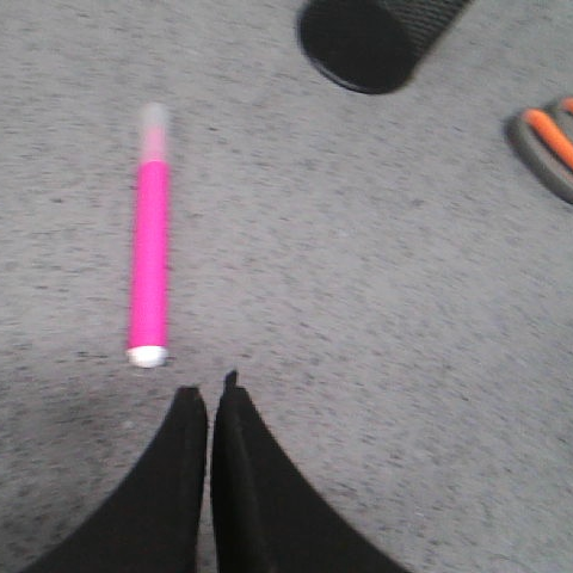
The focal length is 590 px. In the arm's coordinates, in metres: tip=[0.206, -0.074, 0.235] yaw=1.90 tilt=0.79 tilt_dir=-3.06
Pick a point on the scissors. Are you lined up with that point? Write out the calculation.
Scissors: at (554, 137)
Going straight down, the gripper lands at: (122, 470)
Error right in the picture: about 0.250 m
Error up in the picture: about 0.204 m
Picture right, in the arm's axes = (cos(yaw), sin(yaw)) = (cos(1.90), sin(1.90)) = (-0.323, 0.946)
Picture up, in the arm's axes = (-sin(yaw), cos(yaw)) = (-0.946, -0.323)
Move = error right * picture right + error up * picture up = 0.250 * (-0.323, 0.946) + 0.204 * (-0.946, -0.323) = (-0.274, 0.171) m
New position = tip + move = (0.206, -0.074) + (-0.274, 0.171) = (-0.068, 0.097) m
Distance to move = sqrt((-0.274)^2 + 0.171^2) = 0.323 m
Lined up (within 0.02 m)? 0.323 >= 0.02, so no
